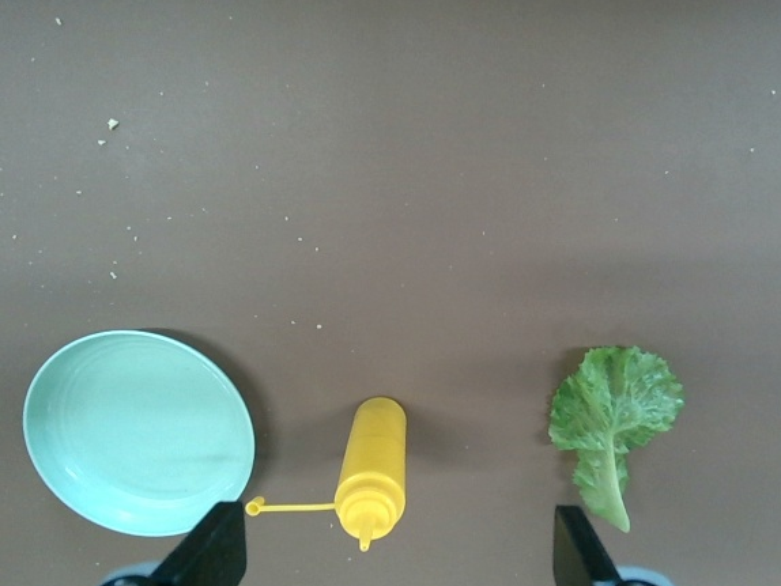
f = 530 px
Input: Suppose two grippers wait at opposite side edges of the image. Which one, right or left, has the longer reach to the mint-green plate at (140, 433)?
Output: Right
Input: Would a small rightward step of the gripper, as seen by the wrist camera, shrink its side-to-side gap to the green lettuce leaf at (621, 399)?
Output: Yes
